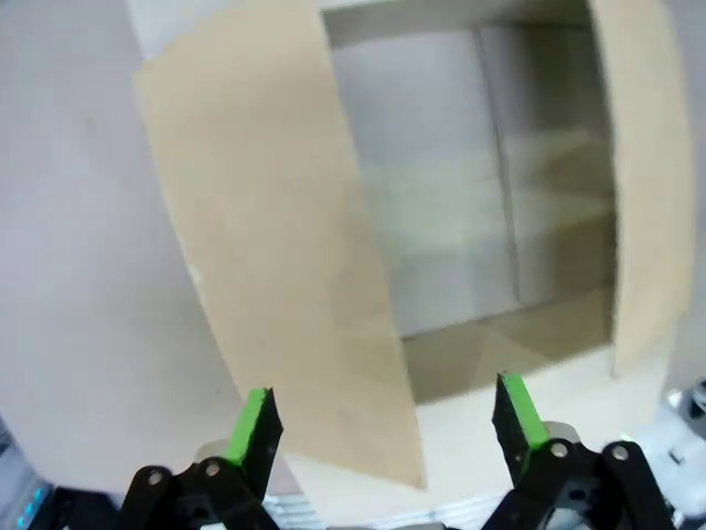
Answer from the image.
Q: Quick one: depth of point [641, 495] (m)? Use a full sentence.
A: Point [641, 495] is at a depth of 0.065 meters.
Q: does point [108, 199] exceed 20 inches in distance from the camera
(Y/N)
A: N
